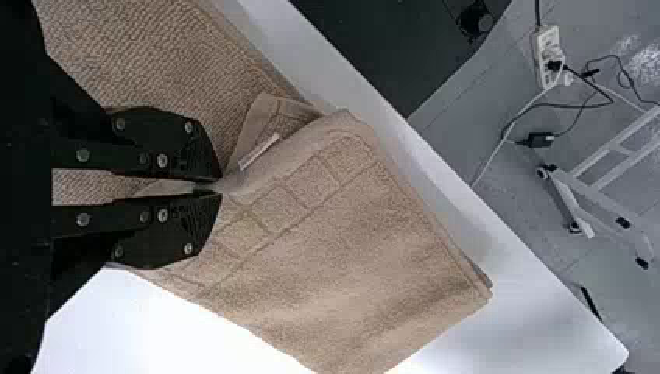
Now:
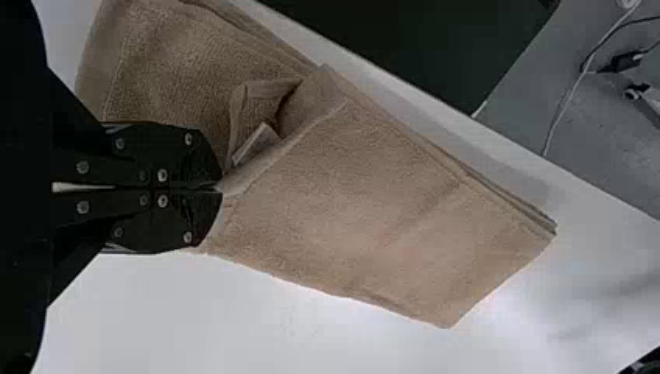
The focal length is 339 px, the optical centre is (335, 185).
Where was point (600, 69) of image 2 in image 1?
[517, 141]
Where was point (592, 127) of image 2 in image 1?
[506, 196]
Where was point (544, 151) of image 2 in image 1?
hidden
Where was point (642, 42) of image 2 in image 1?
[554, 127]
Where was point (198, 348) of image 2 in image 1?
out of view
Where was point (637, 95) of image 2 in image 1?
[546, 175]
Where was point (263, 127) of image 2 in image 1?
moved
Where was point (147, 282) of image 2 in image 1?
out of view
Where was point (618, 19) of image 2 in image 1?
[535, 95]
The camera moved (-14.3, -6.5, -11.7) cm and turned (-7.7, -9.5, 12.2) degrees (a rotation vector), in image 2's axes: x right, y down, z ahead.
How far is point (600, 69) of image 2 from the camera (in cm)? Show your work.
In image 1: (517, 141)
Lens distortion: small
Corrected for the turn = (517, 141) rotated by (7.7, 9.5, -12.2) degrees = (584, 36)
Parallax in y = 36 - 69 = -33 px
Pixels from centre = 36 - 185 = -149 px
Depth = (focal length * move down - pixels from centre * move ahead) / parallax = (339 * (-6.5) - (-149) * (-11.7)) / (-33) = (-2203.5 - 1743.3) / (-33) = -3946.8 / (-33) = 119.6 cm
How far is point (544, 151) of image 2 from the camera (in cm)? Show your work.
In image 1: hidden, so can't triangulate
Depth by eye ≈ 135.5 cm
